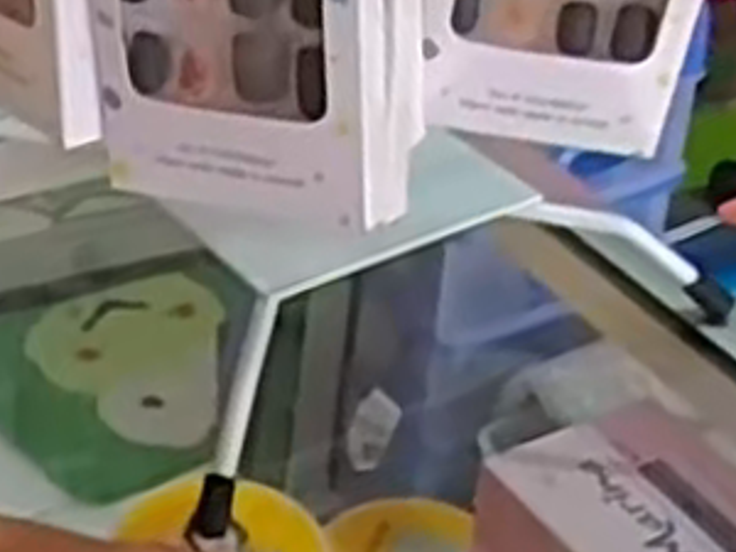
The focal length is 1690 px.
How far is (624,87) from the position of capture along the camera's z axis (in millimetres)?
426

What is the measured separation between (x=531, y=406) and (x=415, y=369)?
0.222ft

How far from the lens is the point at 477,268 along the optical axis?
0.69m

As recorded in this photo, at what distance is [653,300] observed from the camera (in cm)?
54.1

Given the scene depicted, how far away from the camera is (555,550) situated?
52.5 cm

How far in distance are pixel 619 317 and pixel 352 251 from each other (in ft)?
0.35

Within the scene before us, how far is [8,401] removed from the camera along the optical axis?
2.00m

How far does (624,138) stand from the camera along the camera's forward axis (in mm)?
437

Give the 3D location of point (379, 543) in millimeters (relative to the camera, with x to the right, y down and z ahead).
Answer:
(4, 104, 675)

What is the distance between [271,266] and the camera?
0.47 m

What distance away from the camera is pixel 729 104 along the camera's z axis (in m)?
2.68

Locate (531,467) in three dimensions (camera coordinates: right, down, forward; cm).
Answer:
(5.2, 6.0, 54.8)

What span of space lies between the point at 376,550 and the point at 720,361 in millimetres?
199

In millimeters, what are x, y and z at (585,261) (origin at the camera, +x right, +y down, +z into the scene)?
(70, -5, 555)

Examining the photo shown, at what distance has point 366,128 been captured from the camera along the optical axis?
377 millimetres
